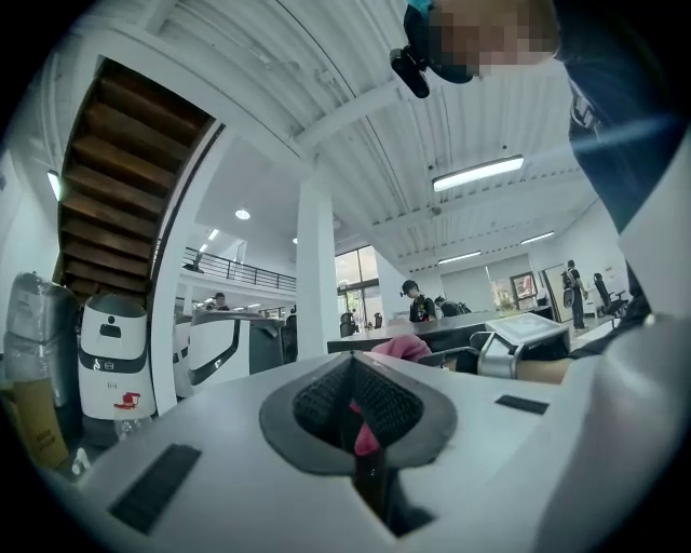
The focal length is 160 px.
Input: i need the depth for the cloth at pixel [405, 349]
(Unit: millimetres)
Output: 171mm
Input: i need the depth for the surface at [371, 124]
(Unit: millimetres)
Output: 1225mm
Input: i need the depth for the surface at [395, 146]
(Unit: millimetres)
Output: 1456mm
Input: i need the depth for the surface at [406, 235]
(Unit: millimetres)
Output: 3367mm
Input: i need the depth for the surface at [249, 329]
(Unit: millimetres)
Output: 1017mm
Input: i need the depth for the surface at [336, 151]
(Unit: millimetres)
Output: 1497mm
